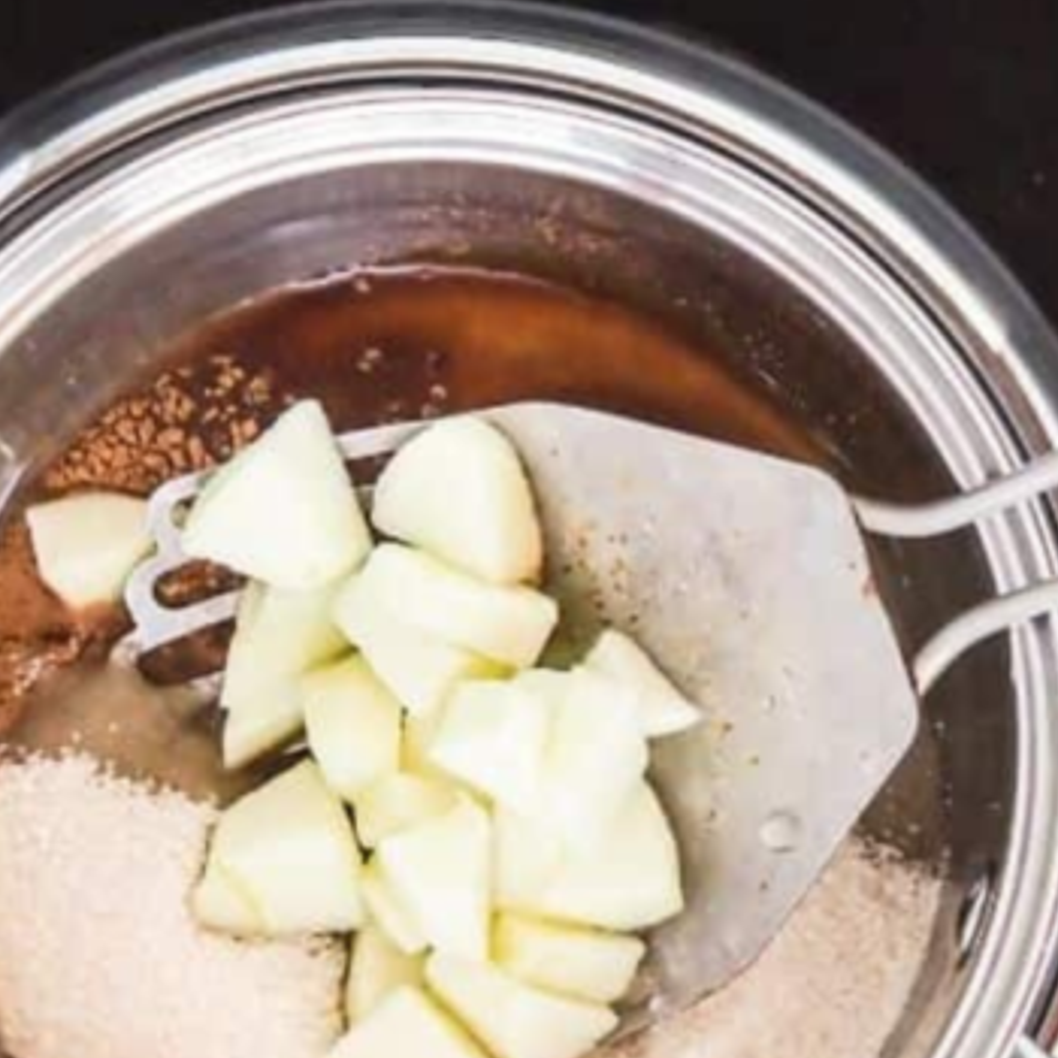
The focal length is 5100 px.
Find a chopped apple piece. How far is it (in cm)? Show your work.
Pixel: (457, 606)
Edges: (361, 569), (548, 639)
Span in pixels = sqrt((548 - 361)^2 + (639 - 569)^2) = 200 px
Physical span ≈ 2.6 cm
Depth = focal length * physical span / span in pixels = 5100 * 2.6 / 200 = 66.3 cm
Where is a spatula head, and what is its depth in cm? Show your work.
Pixel: (708, 627)
Edges: (388, 427), (878, 790)
Span in pixels = sqrt((878 - 388)^2 + (790 - 427)^2) = 610 px
Physical span ≈ 7.9 cm
Depth = focal length * physical span / span in pixels = 5100 * 7.9 / 610 = 66.0 cm
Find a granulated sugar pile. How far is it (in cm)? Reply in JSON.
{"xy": [267, 1020], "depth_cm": 66.1}
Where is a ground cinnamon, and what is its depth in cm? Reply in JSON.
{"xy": [28, 615], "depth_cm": 67.1}
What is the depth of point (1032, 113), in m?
0.67
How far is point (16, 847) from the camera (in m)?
0.67
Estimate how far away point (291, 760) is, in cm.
67.3
